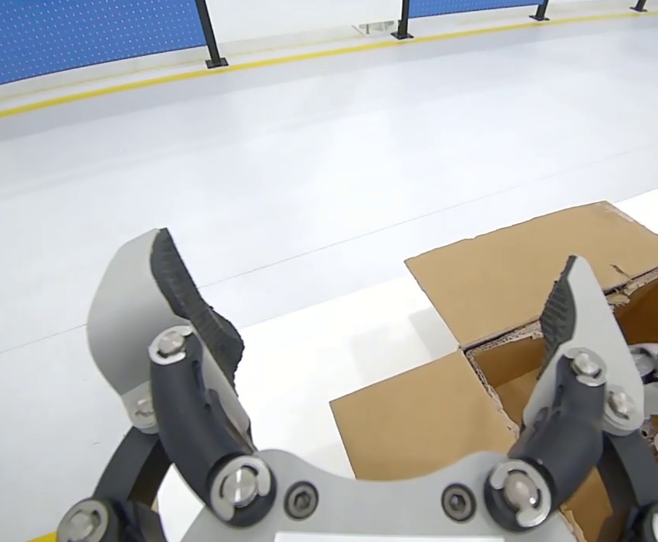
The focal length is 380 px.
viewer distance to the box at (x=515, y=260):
0.37 meters
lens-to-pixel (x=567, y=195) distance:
1.56 meters
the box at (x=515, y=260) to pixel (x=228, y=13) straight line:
2.60 meters
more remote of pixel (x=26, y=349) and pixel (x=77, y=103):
Pixel (x=77, y=103)
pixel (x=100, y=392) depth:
1.19 meters
